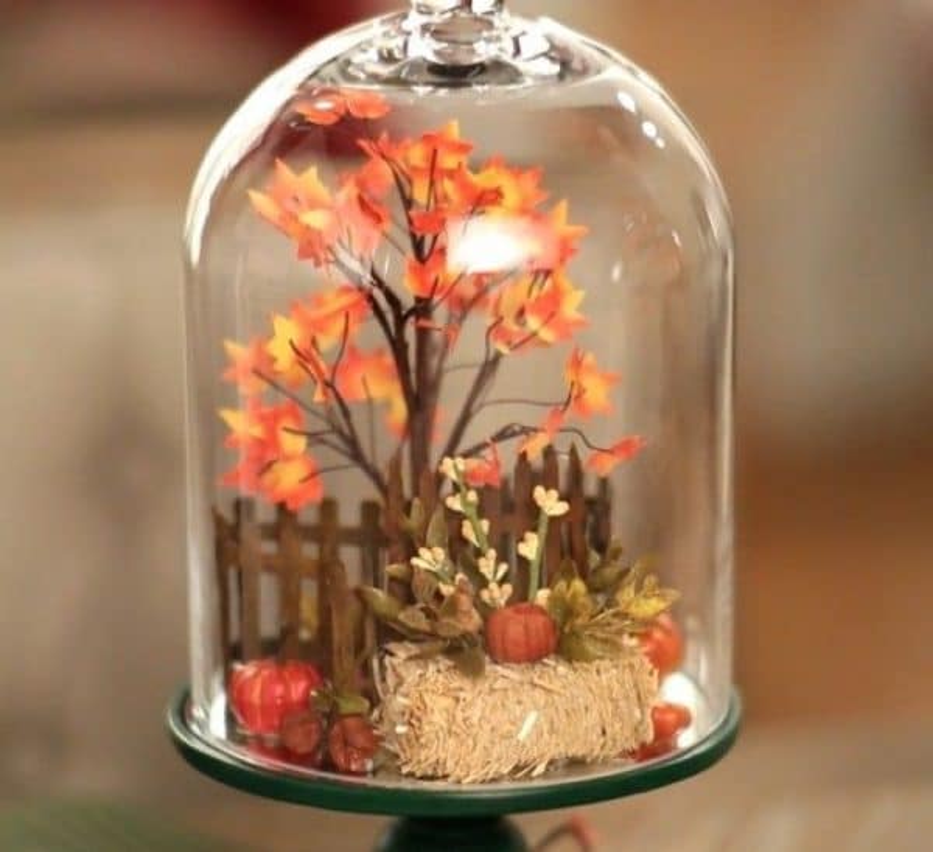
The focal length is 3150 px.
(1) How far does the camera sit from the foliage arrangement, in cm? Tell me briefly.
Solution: Roughly 86.3 centimeters.
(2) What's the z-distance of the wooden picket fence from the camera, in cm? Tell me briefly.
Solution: Around 87.8 centimeters.
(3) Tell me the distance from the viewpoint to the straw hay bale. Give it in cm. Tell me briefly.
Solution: It's roughly 85.5 centimeters from the lens.
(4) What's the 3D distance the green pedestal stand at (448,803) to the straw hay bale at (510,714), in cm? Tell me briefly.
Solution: About 2.9 centimeters, straight-line.
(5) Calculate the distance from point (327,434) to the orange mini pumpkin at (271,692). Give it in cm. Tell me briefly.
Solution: approx 7.7 centimeters
